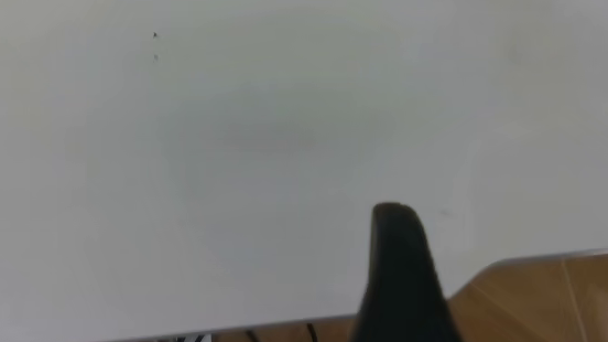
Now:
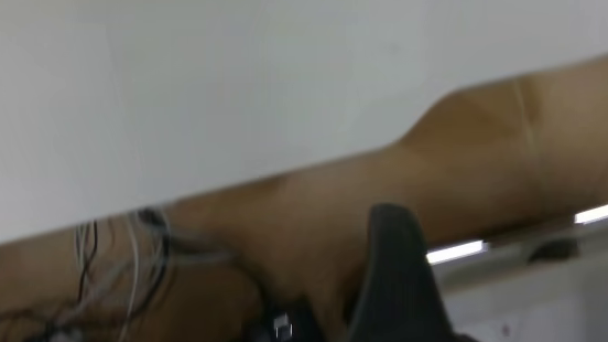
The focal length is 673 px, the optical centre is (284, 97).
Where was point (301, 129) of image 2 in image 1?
[349, 276]
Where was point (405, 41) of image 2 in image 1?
[457, 206]
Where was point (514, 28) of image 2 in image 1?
[564, 208]
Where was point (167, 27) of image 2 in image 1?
[240, 165]
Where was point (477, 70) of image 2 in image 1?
[526, 242]
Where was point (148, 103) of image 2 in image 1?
[210, 231]
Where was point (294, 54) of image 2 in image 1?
[351, 204]
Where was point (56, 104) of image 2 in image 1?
[129, 221]
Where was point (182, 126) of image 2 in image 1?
[237, 257]
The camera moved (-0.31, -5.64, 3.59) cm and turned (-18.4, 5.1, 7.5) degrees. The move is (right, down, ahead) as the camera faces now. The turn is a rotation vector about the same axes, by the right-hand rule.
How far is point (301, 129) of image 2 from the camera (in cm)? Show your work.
Same point in image 1: (349, 276)
Lens distortion: small
With the camera's turn undone = (349, 276) rotated by (18.4, -5.1, -7.5) degrees = (296, 50)
Shift in y = 50 - 129 = -79 px
Pixels from centre = 50 - 97 = -47 px
Depth = (focal length · move down - pixels from centre · move ahead) / shift = (673 · (-5.64) - (-47) · 3.59) / (-79) = (-3795.72 - (-168.73)) / (-79) = -3626.99 / (-79) = 45.9 cm
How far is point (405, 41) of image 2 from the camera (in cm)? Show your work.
Same point in image 1: (457, 206)
Lens distortion: small
With the camera's turn undone = (457, 206) rotated by (18.4, -5.1, -7.5) degrees = (393, -31)
Shift in y = -31 - 41 = -72 px
Pixels from centre = -31 - 97 = -128 px
Depth = (focal length · move down - pixels from centre · move ahead) / shift = (673 · (-5.64) - (-128) · 3.59) / (-72) = (-3795.72 - (-459.52)) / (-72) = -3336.2 / (-72) = 46.3 cm
